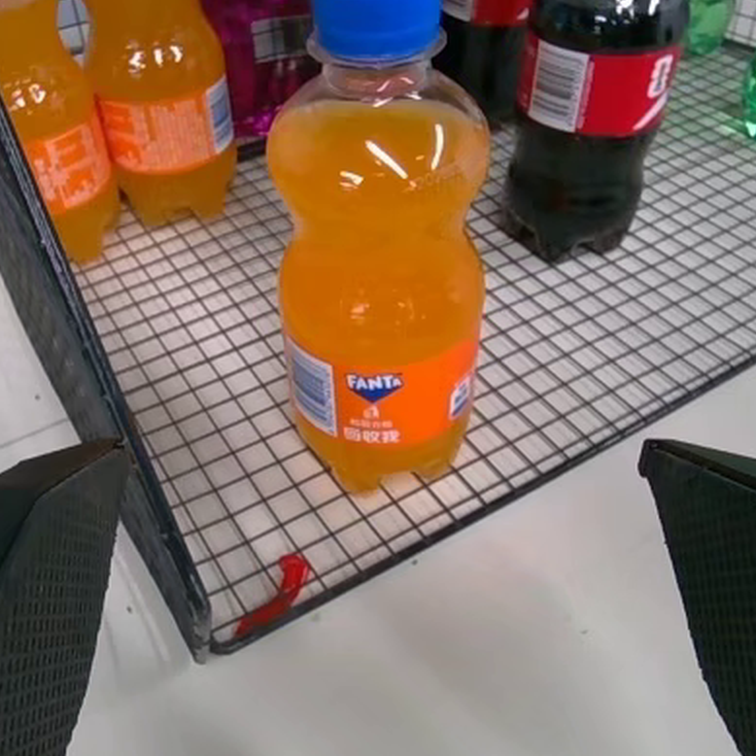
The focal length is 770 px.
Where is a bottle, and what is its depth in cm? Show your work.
Pixel: (152, 55)
Opposite edges: (93, 84), (223, 58)
Apparent size = sqrt((223 - 93)^2 + (84 - 58)^2) = 133 px
Physical size ≈ 5.8 cm
Depth = focal length * physical size / apparent size = 770 * 5.8 / 133 = 33.6 cm
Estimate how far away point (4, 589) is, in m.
0.066
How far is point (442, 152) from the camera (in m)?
0.190
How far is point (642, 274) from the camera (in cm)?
34.8
